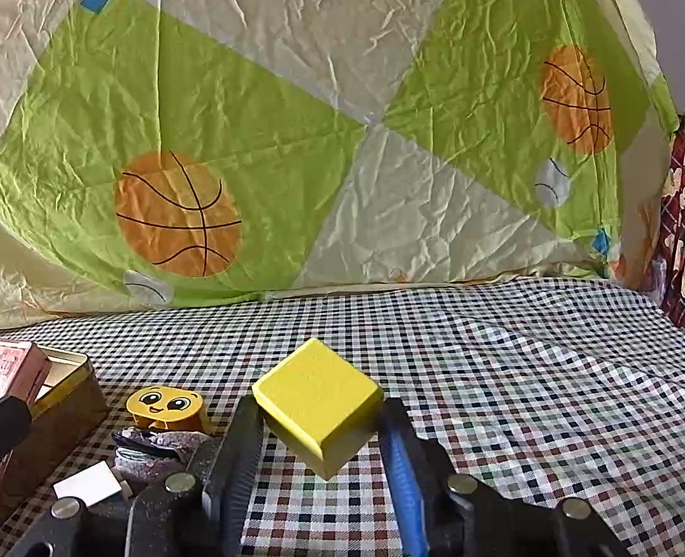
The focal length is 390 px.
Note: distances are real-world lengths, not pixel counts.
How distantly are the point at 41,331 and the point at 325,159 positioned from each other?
0.462 metres

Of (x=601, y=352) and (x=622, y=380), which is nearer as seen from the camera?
(x=622, y=380)

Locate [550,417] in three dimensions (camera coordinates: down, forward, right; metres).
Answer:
(0.098, 0.244, 0.154)

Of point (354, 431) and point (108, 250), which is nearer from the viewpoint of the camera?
point (354, 431)

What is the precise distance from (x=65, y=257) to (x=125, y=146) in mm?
176

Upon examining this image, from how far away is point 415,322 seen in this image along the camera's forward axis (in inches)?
16.15

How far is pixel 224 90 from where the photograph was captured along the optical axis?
0.389 meters

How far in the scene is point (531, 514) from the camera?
0.065 m

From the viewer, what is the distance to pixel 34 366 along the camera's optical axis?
12.1 cm

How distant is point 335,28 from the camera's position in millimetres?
385

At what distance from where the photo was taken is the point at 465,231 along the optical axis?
47.4 centimetres

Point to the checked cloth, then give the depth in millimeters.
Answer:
[568,410], 248 millimeters

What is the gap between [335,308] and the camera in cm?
46.3

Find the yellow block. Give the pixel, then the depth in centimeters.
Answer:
[317, 404], 9.9 centimeters

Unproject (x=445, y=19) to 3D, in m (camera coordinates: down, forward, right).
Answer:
(-0.320, 0.394, 0.131)

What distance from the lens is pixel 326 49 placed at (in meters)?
0.392

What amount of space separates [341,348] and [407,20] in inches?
15.15

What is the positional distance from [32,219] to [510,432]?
581 mm

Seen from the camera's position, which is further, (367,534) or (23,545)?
(367,534)
